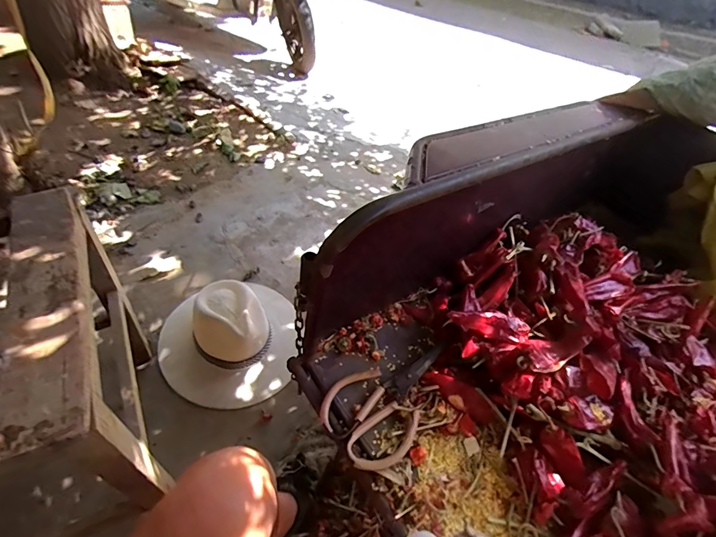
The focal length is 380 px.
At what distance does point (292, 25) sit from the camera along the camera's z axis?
7.431ft

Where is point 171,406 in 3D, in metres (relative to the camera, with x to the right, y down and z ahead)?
(-0.402, 0.298, 0.830)

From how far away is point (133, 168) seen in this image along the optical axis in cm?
140.6

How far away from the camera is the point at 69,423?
361 millimetres

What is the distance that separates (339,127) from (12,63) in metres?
1.244

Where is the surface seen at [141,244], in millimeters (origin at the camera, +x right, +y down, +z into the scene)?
(-637, -71, 1130)

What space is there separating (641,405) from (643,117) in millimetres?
504

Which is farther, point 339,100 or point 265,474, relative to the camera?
point 339,100

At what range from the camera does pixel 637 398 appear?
1.498ft

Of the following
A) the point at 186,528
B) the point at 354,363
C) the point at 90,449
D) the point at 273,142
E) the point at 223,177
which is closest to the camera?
the point at 186,528

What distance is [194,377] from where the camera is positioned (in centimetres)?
85.3

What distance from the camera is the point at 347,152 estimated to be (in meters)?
1.745

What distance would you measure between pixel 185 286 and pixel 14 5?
122.5 cm

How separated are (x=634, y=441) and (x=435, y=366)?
220 mm

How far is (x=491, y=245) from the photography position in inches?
24.38

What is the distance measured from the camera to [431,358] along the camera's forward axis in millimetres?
493

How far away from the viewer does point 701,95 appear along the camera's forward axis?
1.996 feet

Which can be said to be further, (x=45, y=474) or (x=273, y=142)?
(x=273, y=142)

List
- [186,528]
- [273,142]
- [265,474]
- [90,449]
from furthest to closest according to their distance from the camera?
[273,142]
[90,449]
[265,474]
[186,528]

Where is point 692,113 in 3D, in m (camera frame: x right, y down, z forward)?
(0.545, -0.252, 0.626)

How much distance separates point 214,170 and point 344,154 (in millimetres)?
573

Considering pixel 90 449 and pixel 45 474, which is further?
pixel 45 474

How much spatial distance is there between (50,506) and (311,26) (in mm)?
2268
